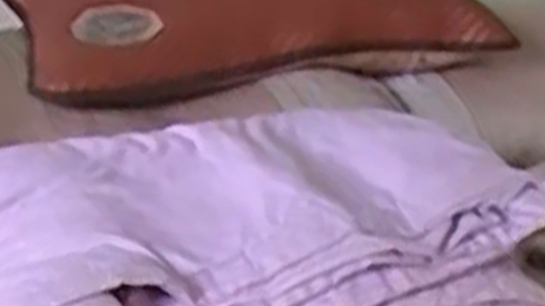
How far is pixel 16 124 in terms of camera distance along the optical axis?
1.149 m

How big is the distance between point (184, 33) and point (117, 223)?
0.292 metres

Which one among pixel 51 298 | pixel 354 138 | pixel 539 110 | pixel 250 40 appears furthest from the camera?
pixel 539 110

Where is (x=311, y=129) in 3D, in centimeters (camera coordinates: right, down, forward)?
(3.2, -1.9, 97.3)

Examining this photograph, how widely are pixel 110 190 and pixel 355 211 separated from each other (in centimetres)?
19.1

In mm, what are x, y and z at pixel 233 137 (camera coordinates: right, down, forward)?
(-31, -12, 958)

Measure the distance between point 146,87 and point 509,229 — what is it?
382 mm

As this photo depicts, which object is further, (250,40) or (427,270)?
(250,40)

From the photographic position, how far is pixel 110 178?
92.5 cm

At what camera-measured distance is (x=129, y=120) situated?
1092mm

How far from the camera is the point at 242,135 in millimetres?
961

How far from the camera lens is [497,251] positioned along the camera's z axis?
857mm

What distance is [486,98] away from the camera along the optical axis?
124.9cm

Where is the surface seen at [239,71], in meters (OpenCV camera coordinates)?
(-0.031, -0.077, 1.135)

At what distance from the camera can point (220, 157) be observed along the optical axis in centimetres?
93.9

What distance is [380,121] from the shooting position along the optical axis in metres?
0.950

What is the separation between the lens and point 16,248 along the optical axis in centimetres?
88.4

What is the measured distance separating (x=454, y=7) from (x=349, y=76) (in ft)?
0.410

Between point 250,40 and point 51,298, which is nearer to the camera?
point 51,298

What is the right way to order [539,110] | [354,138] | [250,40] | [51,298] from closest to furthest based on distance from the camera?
[51,298] < [354,138] < [250,40] < [539,110]

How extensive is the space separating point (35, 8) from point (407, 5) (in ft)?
1.182

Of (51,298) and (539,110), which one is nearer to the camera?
(51,298)

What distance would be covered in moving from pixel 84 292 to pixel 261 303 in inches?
4.76
